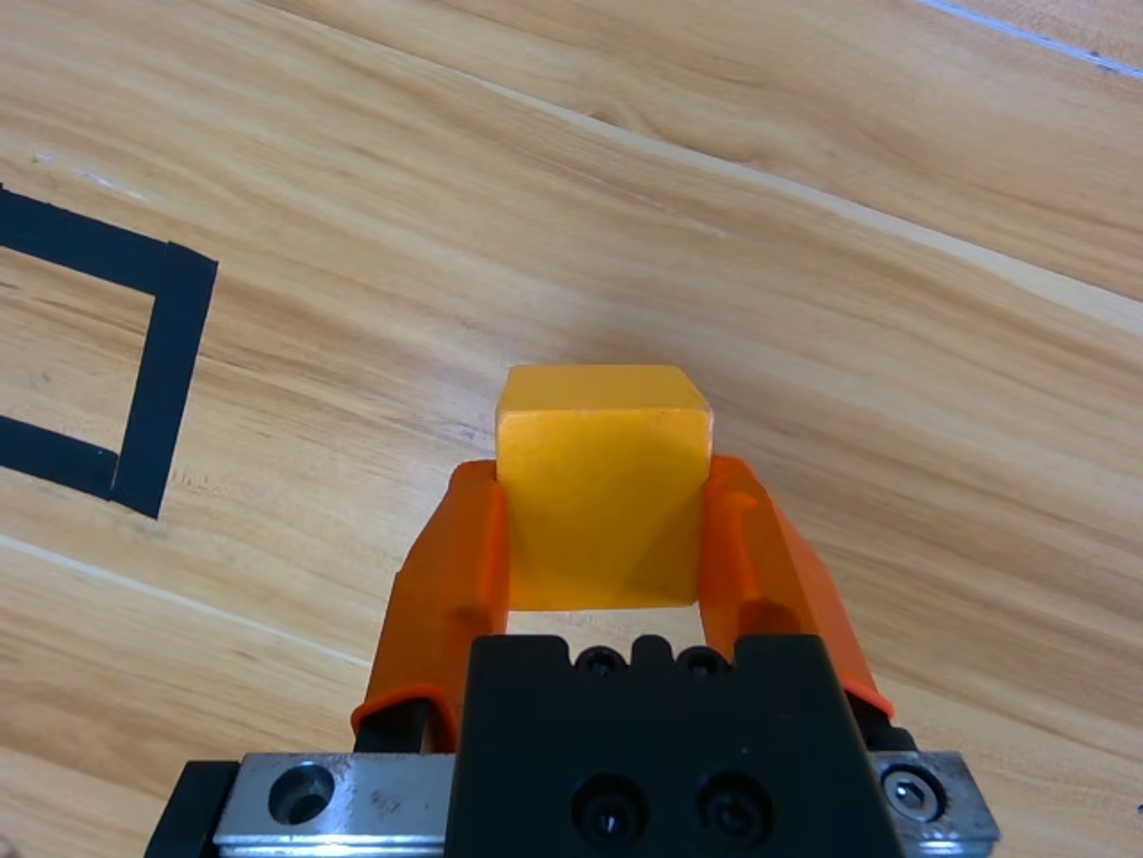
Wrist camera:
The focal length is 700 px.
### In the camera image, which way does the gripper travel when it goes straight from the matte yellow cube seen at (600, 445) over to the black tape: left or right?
left

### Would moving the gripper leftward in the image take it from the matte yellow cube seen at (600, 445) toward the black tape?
yes

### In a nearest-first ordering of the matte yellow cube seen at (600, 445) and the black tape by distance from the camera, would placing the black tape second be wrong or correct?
correct

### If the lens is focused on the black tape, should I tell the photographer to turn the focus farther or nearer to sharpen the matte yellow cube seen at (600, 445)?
nearer

